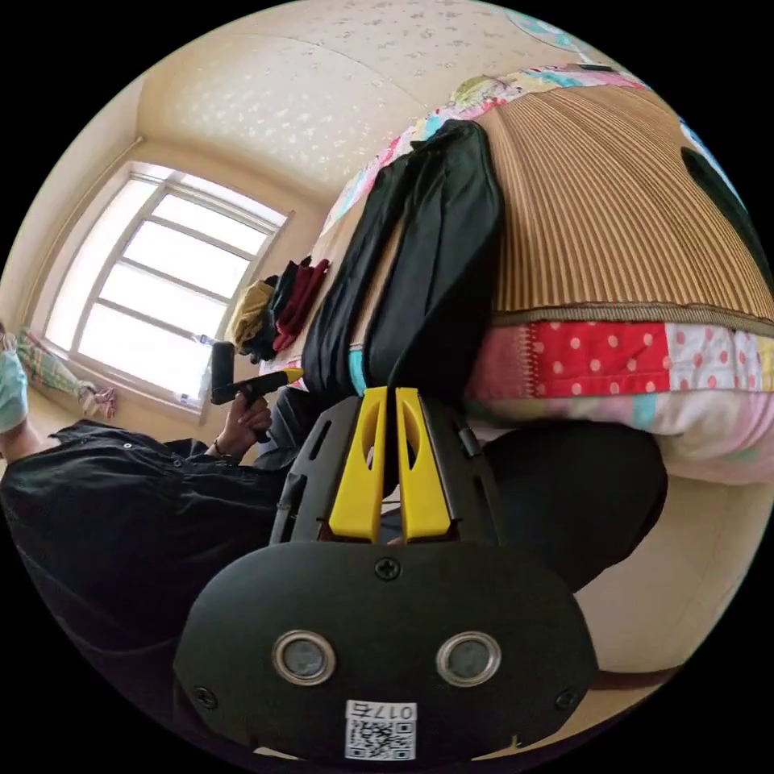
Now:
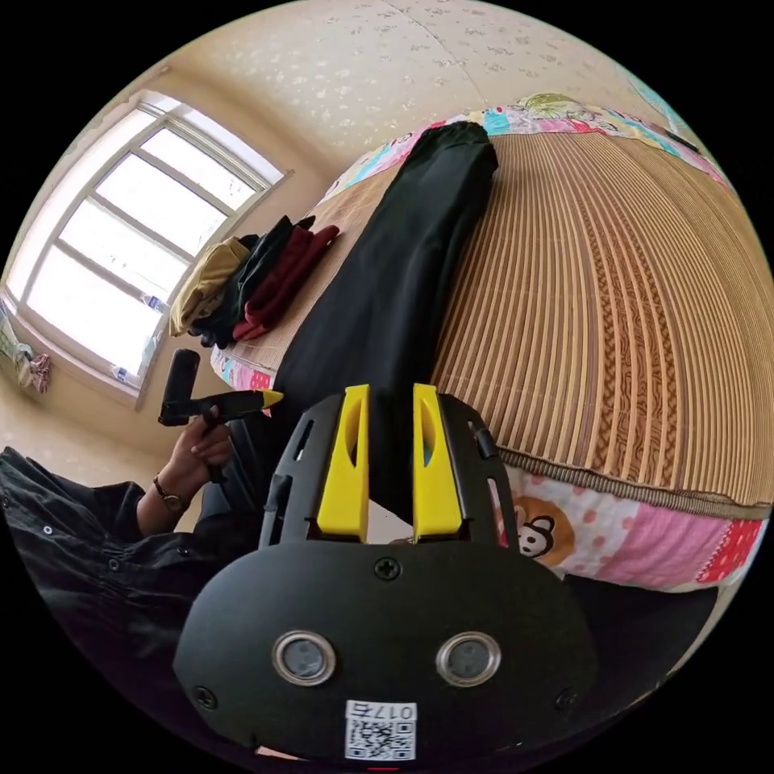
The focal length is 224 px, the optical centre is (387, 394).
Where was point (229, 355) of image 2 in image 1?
[272, 364]
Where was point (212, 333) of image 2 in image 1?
[257, 351]
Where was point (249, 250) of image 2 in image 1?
[273, 287]
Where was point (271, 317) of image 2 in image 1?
[295, 328]
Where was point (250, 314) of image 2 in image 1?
[281, 328]
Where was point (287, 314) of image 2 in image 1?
[305, 324]
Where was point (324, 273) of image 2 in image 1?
[323, 292]
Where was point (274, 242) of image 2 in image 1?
[287, 279]
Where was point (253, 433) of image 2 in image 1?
[293, 406]
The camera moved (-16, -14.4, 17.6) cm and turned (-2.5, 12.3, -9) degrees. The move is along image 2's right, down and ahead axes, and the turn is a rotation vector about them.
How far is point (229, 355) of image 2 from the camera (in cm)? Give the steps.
Match in image 1: (272, 364)
Lens distortion: too large to triangulate
Depth ≈ 64.6 cm
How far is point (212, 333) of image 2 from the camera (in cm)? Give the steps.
Match in image 1: (257, 351)
Lens distortion: too large to triangulate
Depth ≈ 58.6 cm
